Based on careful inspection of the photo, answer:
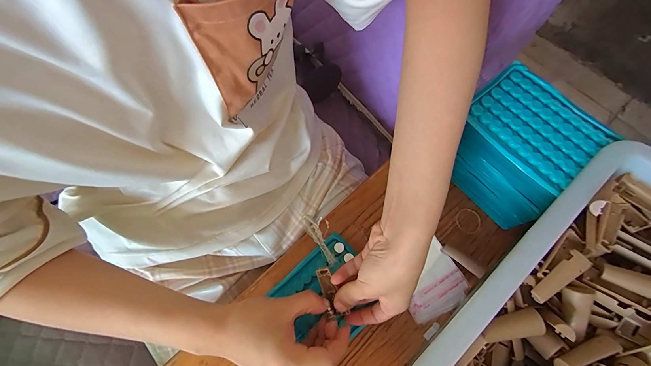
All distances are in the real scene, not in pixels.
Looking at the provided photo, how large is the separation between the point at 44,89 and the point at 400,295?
0.943 ft

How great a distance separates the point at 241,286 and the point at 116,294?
155 mm

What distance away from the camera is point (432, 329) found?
324mm

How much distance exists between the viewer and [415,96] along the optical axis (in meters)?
0.239

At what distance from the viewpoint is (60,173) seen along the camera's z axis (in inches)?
8.04

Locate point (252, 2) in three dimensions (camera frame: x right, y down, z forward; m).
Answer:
(-0.046, -0.112, 0.185)

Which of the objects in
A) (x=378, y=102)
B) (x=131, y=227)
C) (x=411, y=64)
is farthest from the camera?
(x=378, y=102)

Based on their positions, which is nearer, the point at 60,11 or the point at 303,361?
the point at 60,11

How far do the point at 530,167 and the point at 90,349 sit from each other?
568mm

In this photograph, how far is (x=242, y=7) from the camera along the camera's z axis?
0.185 m

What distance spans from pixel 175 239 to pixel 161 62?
21.2cm

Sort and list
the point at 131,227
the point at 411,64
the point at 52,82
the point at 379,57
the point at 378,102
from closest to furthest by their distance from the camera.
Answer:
the point at 52,82
the point at 411,64
the point at 131,227
the point at 379,57
the point at 378,102

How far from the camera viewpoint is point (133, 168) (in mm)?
241

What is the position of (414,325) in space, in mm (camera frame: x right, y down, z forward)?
(97, 156, 327)

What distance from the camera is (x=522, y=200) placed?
0.299m

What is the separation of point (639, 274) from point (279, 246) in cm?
34.7

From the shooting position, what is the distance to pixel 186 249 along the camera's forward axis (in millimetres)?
355

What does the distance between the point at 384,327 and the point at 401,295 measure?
0.300ft

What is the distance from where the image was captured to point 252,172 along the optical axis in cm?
33.5

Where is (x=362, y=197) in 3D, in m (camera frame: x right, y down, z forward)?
(0.047, 0.018, 0.380)

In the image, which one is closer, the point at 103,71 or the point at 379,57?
the point at 103,71

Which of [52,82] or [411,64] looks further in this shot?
[411,64]

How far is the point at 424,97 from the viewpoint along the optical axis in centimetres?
23.0
